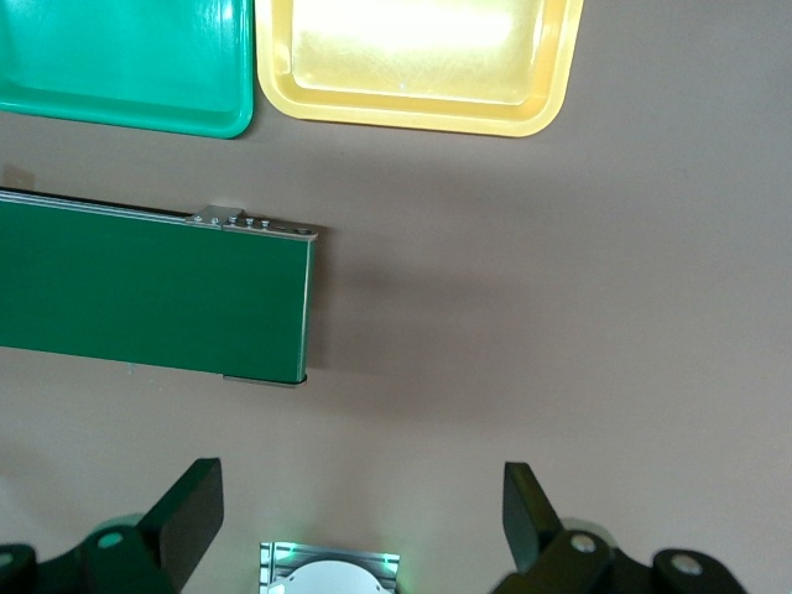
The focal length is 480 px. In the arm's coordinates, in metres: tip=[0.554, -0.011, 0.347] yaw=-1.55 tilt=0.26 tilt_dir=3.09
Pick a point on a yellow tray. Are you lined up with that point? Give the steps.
Yellow tray: at (479, 67)
Where the gripper would land: (390, 231)
Gap right in the picture ≈ 0.081 m
Gap up in the picture ≈ 0.151 m
Picture right, in the arm's axes = (cos(yaw), sin(yaw)) = (cos(-1.55), sin(-1.55)) = (0.021, -1.000)
Picture up, in the arm's axes = (-sin(yaw), cos(yaw)) = (1.000, 0.021)
Move = gap right × picture right + gap up × picture up = 0.081 × (0.021, -1.000) + 0.151 × (1.000, 0.021) = (0.153, -0.078) m
Goal = tip + move = (0.554, -0.011) + (0.153, -0.078) = (0.707, -0.089) m
Length of the move = √(0.153² + (-0.078)²) = 0.172 m
Lined up (within 0.02 m)? 0.172 ≥ 0.02, so no
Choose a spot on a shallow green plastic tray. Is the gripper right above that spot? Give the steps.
Shallow green plastic tray: at (157, 64)
Where the gripper would land: (390, 231)
Gap right in the picture ≈ -0.210 m
Gap up in the picture ≈ 0.157 m
Picture right, in the arm's axes = (cos(yaw), sin(yaw)) = (cos(-1.55), sin(-1.55)) = (0.021, -1.000)
Picture up, in the arm's axes = (-sin(yaw), cos(yaw)) = (1.000, 0.021)
Move = gap right × picture right + gap up × picture up = -0.210 × (0.021, -1.000) + 0.157 × (1.000, 0.021) = (0.153, 0.213) m
Goal = tip + move = (0.554, -0.011) + (0.153, 0.213) = (0.707, 0.202) m
Length of the move = √(0.153² + 0.213²) = 0.262 m
Lined up (within 0.02 m)? 0.262 ≥ 0.02, so no
